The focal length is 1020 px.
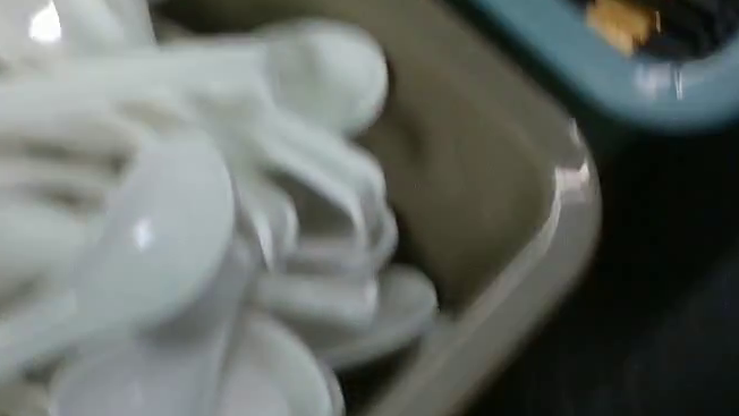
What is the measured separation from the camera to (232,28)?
1.160 feet

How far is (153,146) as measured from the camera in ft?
0.928

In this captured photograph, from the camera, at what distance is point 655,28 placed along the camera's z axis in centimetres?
39.0

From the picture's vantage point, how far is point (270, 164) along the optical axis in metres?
0.285

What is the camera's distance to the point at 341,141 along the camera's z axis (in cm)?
29.7

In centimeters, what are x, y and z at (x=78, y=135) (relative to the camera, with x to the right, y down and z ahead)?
(-8.7, -2.2, 30.1)

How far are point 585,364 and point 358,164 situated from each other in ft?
0.360

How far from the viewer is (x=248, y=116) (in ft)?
0.946

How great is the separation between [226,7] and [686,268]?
17.9 cm

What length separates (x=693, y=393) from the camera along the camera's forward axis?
0.345m

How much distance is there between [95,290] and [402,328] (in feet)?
0.313

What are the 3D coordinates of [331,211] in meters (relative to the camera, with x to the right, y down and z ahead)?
(-0.011, 0.001, 0.308)

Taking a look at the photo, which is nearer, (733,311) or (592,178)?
(592,178)

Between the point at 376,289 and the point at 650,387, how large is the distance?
96mm

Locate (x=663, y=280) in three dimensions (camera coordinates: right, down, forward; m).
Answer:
(0.098, 0.025, 0.360)

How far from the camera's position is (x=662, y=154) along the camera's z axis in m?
0.377

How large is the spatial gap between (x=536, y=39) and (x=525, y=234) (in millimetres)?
56

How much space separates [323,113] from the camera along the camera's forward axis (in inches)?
11.73

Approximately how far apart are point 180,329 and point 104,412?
32 mm
